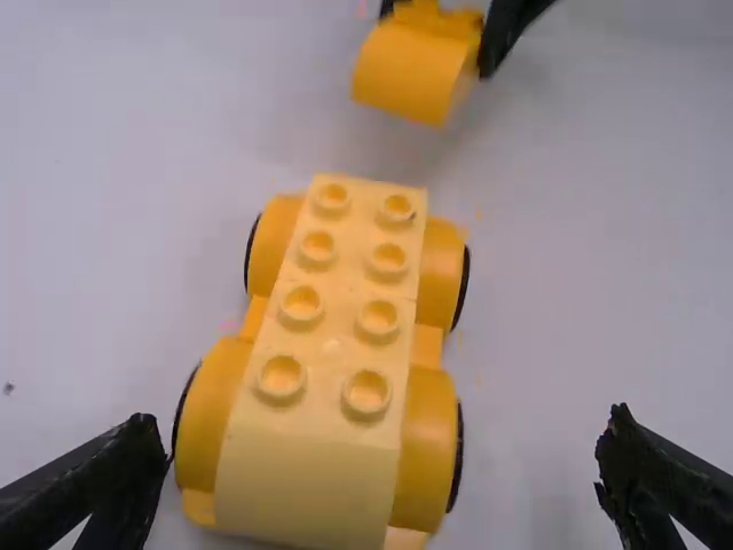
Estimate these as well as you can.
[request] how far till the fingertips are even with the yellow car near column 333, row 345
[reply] Around 0.3 inches to go.
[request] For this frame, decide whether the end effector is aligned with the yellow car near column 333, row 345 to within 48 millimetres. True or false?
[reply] true
